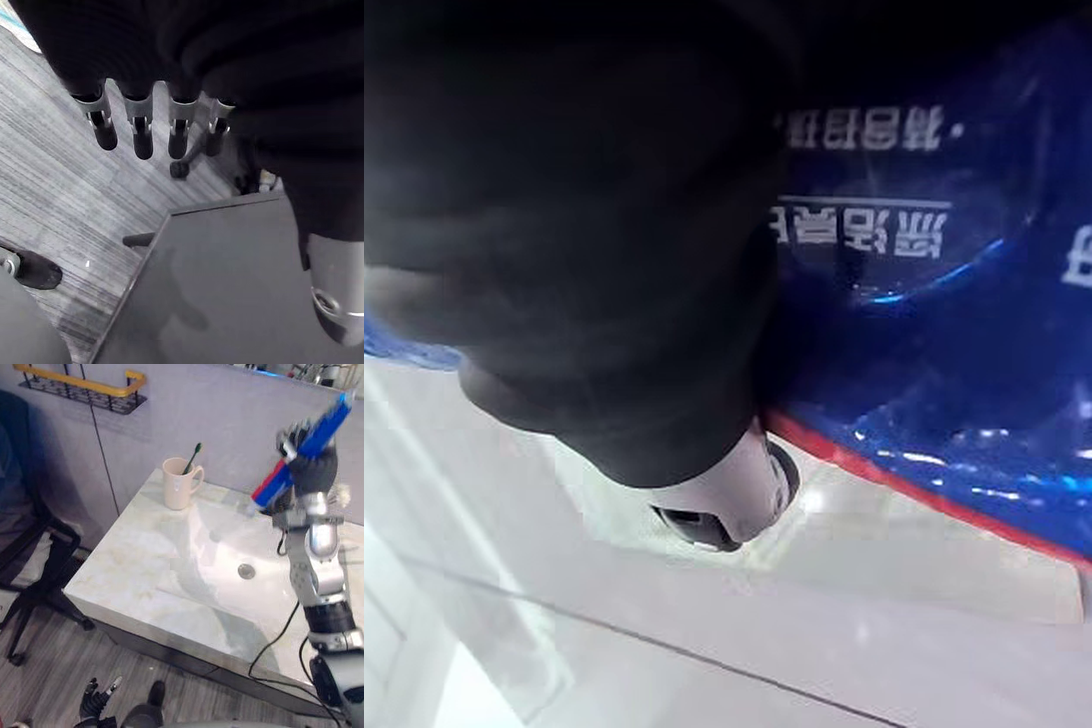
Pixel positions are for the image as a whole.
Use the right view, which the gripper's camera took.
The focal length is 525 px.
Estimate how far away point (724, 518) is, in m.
0.105
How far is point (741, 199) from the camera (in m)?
0.063
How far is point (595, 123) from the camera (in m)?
0.046
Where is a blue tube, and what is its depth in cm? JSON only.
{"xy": [1040, 315], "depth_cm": 6.7}
